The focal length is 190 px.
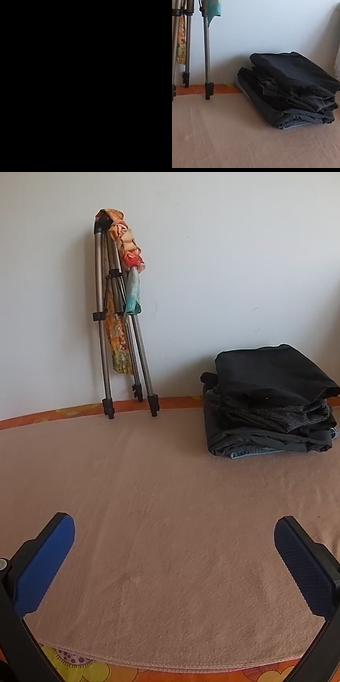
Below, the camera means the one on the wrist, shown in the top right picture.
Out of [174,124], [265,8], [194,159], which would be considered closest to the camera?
[194,159]

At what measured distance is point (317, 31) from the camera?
76.2 cm

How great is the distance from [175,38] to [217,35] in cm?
16.8

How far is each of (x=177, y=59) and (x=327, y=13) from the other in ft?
2.070

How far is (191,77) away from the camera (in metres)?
0.611

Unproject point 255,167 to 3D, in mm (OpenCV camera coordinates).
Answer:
(4, 155, 343)

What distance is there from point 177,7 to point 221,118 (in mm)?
298

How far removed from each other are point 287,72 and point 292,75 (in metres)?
0.021

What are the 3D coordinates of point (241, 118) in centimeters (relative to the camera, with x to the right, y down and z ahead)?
(-3.7, 8.8, 49.2)

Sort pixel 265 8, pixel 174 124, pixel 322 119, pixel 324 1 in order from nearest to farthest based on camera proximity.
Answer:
pixel 174 124 → pixel 322 119 → pixel 265 8 → pixel 324 1

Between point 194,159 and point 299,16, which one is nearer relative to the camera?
point 194,159

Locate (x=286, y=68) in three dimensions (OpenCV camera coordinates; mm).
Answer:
(87, -44, 544)

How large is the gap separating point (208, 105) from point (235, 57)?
0.699 feet

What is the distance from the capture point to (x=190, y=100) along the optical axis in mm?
521

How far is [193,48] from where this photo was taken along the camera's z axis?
57.5 centimetres

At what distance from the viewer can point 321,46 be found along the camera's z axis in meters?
0.802

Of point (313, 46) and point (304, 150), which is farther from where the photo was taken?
point (313, 46)

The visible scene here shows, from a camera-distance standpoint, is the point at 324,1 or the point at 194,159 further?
the point at 324,1

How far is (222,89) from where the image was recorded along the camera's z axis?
0.627 metres

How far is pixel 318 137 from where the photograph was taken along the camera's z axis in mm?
493

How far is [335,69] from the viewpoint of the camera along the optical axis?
80.9cm

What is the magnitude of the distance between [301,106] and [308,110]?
0.092ft

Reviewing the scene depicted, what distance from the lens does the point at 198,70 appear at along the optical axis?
0.613m
